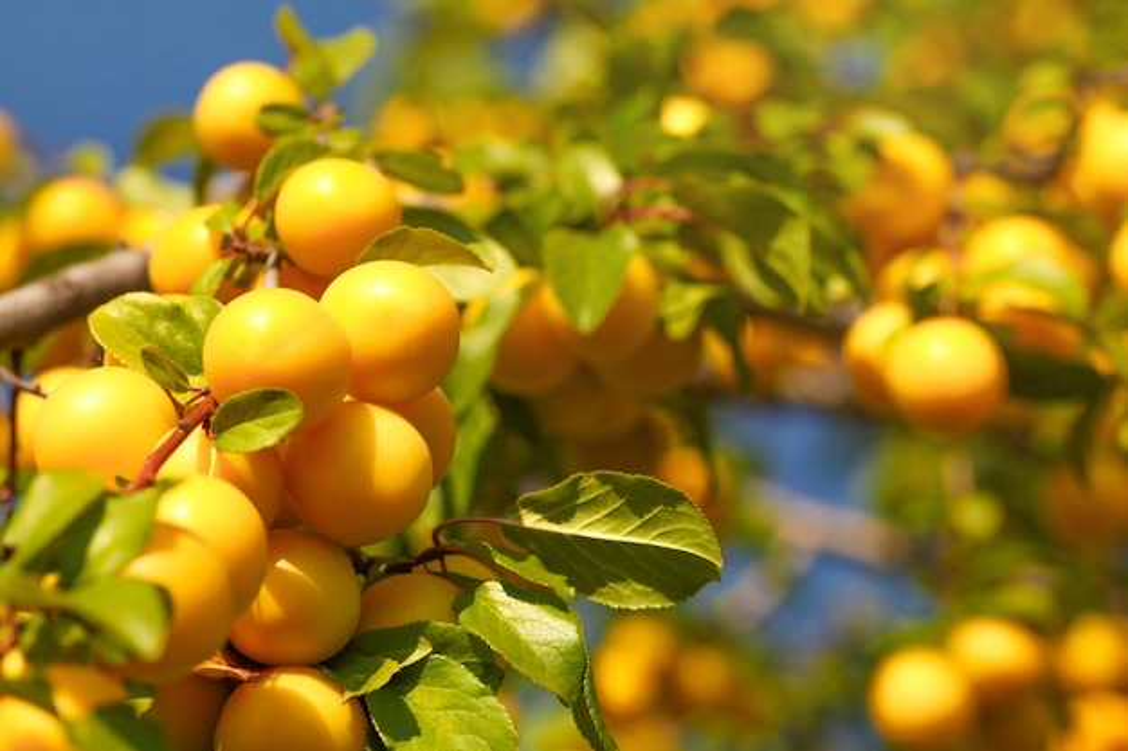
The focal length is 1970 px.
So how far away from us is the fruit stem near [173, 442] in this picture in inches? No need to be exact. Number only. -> 15
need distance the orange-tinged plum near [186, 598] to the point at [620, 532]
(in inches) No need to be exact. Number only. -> 4
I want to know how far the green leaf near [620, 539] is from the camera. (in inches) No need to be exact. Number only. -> 16
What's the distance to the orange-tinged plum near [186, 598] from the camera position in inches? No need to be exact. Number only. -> 13
